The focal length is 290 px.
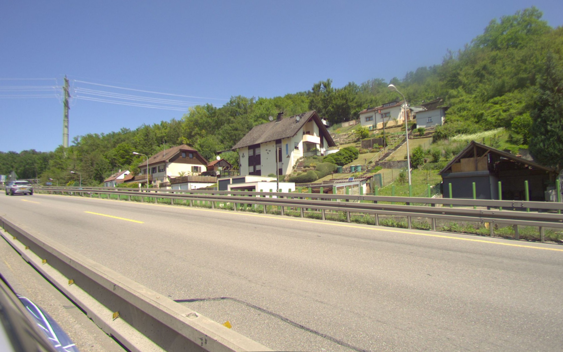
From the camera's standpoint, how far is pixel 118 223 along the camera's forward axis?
10.3 m

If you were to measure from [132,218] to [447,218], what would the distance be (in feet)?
35.4

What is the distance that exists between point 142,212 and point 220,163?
48.9m

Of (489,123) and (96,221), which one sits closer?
(96,221)

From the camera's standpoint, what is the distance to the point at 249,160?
49.5 m

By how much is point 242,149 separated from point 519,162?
122ft

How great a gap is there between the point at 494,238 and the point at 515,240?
0.39 meters

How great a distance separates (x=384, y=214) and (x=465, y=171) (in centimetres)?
1655

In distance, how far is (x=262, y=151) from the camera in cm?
4788

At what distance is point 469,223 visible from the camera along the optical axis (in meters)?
9.09

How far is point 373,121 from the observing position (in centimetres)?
6516

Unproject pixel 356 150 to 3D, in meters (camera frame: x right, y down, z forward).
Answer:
(12.65, -3.84, 46.76)

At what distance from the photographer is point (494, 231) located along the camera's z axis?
798cm

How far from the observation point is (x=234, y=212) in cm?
1338

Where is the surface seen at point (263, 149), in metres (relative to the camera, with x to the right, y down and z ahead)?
(-2.24, -3.98, 47.61)

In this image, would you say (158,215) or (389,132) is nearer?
(158,215)

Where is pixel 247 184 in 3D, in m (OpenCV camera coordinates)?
(-3.13, 1.03, 30.90)

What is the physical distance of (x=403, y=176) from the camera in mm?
28310

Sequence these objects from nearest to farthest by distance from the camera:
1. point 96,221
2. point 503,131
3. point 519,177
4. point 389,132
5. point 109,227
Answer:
point 109,227
point 96,221
point 519,177
point 503,131
point 389,132

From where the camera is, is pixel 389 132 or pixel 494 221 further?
pixel 389 132

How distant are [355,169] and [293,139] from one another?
10129 mm

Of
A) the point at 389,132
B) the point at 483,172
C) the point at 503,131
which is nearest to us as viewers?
the point at 483,172

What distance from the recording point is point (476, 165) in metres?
21.1
